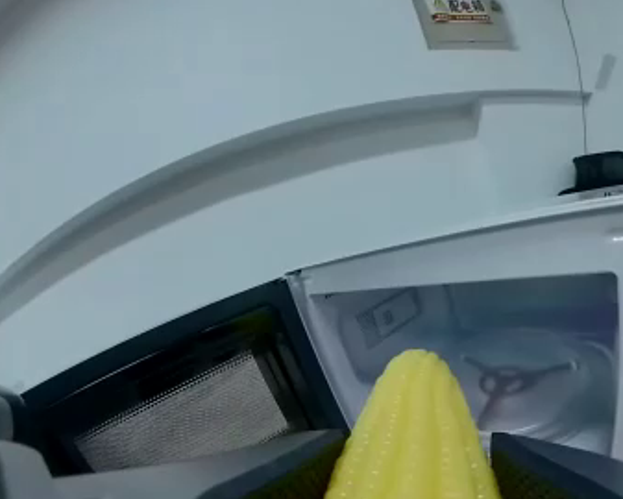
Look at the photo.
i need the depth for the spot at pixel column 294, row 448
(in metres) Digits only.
0.069
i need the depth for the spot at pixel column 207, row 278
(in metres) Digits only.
1.194
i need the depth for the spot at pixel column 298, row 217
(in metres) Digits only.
1.164
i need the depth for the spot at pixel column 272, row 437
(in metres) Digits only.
0.303
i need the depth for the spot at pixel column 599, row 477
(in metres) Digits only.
0.024
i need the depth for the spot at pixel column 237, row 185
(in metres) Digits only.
1.182
